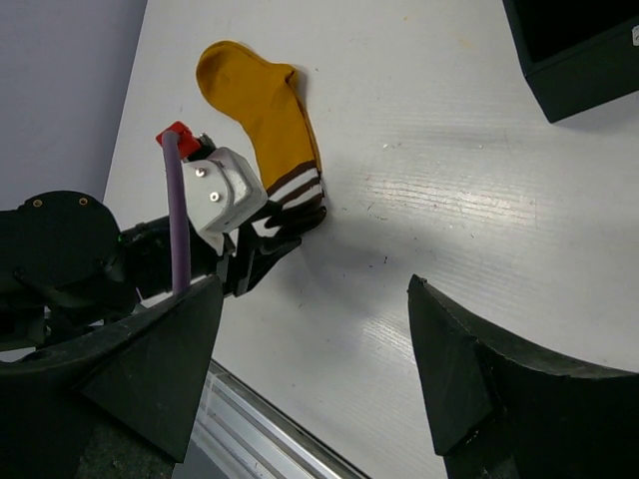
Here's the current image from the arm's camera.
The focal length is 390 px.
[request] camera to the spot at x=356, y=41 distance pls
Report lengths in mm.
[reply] 394
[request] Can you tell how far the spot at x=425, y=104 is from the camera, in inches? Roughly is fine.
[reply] 13
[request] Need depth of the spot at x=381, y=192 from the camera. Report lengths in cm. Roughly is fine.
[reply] 36
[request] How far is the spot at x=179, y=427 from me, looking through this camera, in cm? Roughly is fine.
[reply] 11
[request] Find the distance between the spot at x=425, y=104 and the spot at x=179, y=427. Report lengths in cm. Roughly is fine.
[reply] 31
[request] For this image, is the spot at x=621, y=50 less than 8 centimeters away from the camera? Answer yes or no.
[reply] no
